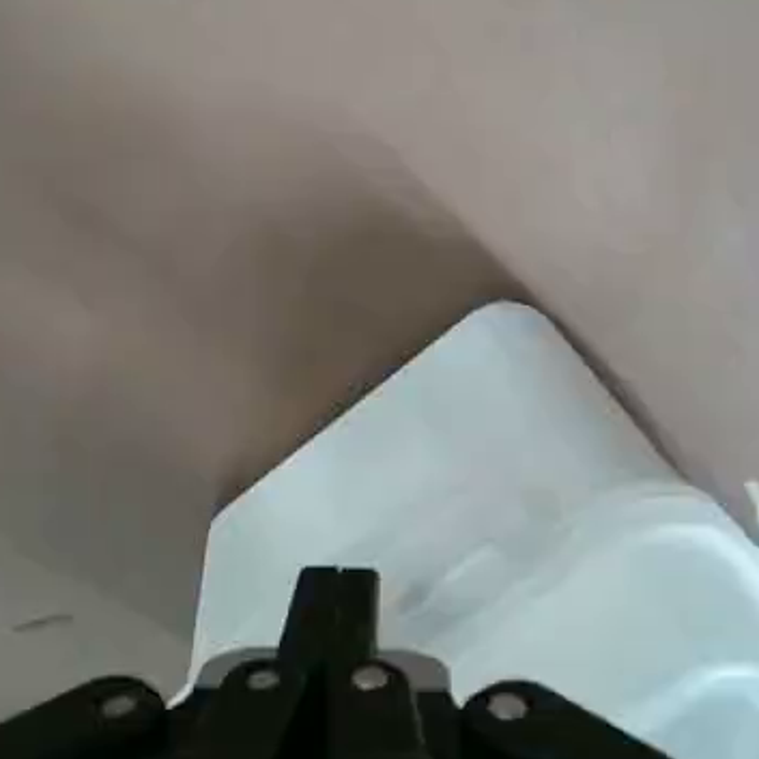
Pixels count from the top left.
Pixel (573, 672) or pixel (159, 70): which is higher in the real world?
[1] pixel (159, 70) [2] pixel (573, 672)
[2]
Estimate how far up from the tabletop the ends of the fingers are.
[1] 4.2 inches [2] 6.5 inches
[1]
